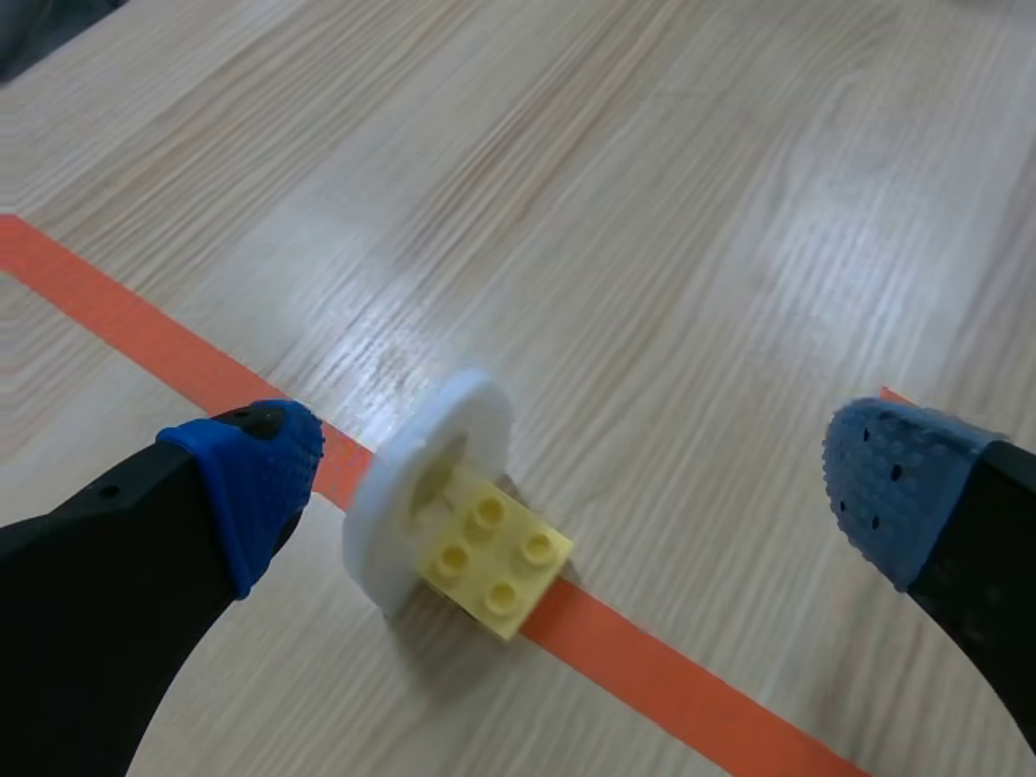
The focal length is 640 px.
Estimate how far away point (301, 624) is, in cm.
19.0
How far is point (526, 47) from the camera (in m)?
0.304
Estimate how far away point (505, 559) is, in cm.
17.8
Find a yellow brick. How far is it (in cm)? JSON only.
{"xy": [494, 559], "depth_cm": 17.7}
